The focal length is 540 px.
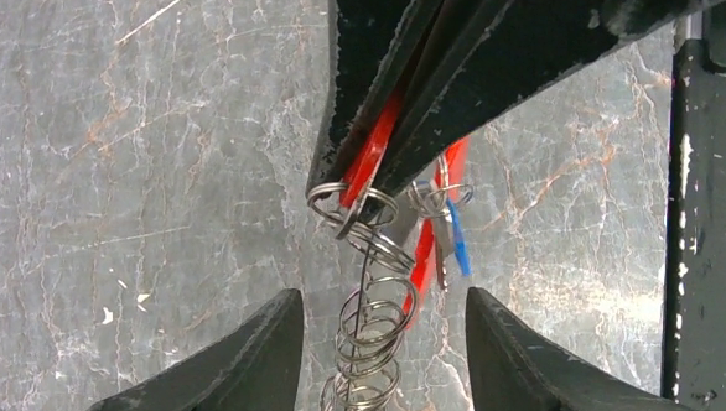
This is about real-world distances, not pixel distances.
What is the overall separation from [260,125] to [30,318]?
7.83 inches

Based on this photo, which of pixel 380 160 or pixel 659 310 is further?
pixel 659 310

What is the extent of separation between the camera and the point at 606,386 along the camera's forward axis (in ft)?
0.264

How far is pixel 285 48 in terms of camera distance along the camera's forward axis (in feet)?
1.336

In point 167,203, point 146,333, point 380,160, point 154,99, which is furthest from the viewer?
point 154,99

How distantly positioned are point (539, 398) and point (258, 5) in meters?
0.406

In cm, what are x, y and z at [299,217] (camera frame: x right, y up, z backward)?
(-4.2, -0.8, -36.2)

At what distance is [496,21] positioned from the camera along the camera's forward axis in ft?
0.205

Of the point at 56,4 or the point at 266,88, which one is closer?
the point at 266,88

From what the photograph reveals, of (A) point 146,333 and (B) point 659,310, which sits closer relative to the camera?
(B) point 659,310

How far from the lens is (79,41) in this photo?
0.427 meters

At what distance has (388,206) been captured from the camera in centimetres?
10.1

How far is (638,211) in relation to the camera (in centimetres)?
34.2

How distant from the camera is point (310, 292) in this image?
0.344m

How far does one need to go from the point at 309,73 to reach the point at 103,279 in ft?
0.658

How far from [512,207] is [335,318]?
5.37 inches

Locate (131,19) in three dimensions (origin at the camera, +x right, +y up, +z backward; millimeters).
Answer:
(-178, 143, -429)

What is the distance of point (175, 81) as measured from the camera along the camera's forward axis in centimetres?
40.6

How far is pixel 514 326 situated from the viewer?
0.365ft

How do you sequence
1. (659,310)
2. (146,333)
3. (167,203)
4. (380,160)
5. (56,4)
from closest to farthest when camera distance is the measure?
(380,160)
(659,310)
(146,333)
(167,203)
(56,4)

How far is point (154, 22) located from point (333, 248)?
0.231 m

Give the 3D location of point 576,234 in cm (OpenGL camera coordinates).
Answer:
(13.9, -1.9, -34.0)
